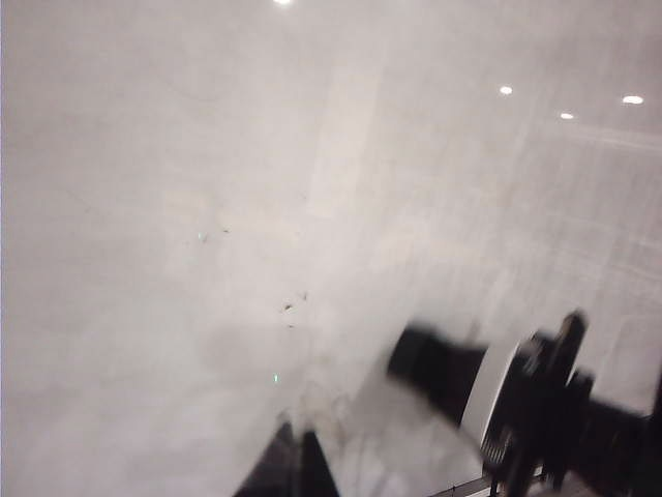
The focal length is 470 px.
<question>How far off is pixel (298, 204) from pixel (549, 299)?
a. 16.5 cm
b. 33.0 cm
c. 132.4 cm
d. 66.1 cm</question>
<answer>b. 33.0 cm</answer>
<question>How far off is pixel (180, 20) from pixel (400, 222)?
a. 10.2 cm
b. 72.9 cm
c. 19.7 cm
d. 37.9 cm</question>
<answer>c. 19.7 cm</answer>
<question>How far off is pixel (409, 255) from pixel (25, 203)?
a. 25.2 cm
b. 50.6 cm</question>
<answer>a. 25.2 cm</answer>
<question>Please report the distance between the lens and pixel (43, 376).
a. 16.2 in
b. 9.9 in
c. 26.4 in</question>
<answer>b. 9.9 in</answer>
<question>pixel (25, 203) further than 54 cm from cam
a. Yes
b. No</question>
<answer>b. No</answer>
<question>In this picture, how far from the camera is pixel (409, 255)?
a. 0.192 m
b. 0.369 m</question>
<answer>b. 0.369 m</answer>
